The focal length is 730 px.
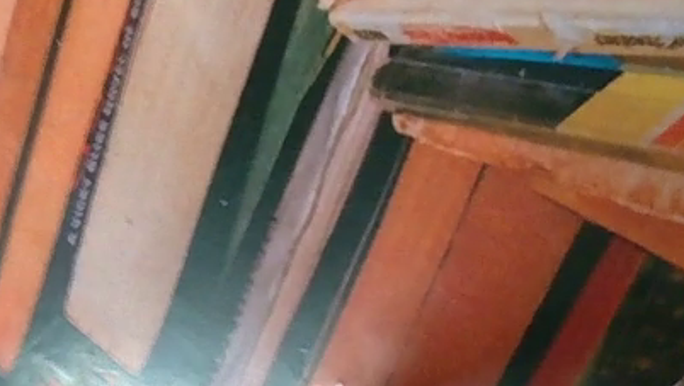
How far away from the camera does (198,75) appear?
11.2 centimetres

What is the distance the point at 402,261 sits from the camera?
10.1 centimetres

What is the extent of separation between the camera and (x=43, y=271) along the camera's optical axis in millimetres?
127

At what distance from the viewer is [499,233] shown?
95mm

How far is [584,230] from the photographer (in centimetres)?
9.1

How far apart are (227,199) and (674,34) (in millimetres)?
66

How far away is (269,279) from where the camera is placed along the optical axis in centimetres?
10.9

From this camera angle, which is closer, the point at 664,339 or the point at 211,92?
the point at 664,339

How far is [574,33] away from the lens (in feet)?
0.30

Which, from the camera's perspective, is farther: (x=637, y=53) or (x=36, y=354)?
(x=36, y=354)

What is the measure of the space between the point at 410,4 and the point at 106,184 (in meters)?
0.06

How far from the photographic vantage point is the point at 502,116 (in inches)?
3.71

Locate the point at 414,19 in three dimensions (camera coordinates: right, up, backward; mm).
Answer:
(10, 23, -99)

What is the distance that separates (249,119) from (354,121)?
0.65 inches

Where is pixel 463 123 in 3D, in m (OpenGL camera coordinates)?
(0.016, 0.009, -0.096)

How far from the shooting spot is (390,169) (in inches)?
3.97

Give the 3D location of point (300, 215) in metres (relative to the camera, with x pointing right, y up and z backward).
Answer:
(-0.006, -0.003, -0.107)

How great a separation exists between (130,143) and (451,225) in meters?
0.05

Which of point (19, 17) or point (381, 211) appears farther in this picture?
point (19, 17)

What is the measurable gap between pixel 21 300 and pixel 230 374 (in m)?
0.04
